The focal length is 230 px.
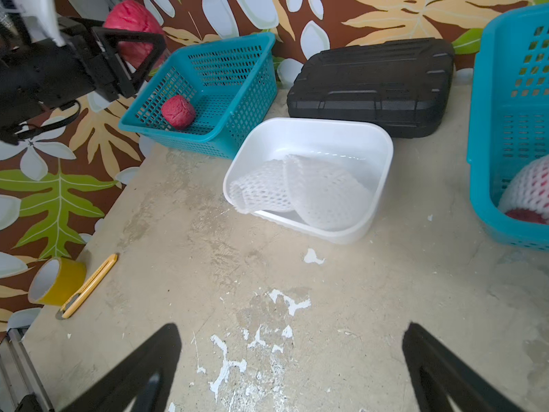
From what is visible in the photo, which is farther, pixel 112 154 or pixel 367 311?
pixel 112 154

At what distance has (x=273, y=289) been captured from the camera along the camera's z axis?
339mm

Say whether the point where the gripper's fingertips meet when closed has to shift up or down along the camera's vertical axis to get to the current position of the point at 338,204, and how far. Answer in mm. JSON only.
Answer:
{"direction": "up", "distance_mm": 52}

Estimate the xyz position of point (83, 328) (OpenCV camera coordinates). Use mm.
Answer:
(-368, 221, 475)

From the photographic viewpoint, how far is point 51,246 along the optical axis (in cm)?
59.8

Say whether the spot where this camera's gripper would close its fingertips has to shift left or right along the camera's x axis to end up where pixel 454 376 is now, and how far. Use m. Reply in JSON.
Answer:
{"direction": "right", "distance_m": 0.045}

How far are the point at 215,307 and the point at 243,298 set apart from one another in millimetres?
48

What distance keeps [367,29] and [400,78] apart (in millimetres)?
137

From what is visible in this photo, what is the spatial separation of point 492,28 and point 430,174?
16.4 centimetres

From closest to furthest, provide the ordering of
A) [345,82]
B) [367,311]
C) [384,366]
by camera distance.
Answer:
[384,366], [367,311], [345,82]

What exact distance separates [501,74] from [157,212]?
630mm

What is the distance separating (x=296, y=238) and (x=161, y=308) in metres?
0.263

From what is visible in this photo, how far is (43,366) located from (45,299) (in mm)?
116

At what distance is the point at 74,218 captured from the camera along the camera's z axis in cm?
62.2

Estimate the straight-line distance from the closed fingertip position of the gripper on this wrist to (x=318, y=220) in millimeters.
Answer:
177

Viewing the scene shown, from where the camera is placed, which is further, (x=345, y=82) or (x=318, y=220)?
(x=345, y=82)

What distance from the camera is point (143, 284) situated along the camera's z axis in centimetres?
45.7

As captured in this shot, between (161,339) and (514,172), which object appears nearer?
(161,339)

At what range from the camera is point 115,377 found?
69mm

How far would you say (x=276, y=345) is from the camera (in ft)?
0.997

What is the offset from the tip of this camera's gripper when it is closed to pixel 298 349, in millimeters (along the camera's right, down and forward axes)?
(24, 118, 195)

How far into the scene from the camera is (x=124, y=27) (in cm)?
29.7

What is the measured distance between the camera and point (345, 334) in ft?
0.900

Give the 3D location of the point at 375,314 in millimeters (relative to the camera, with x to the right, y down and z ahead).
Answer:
(121, 120, 269)

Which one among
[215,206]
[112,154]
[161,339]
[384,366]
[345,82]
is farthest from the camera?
[112,154]

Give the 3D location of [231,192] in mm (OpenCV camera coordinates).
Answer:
(-58, -18, 328)

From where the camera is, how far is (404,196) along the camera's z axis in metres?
0.312
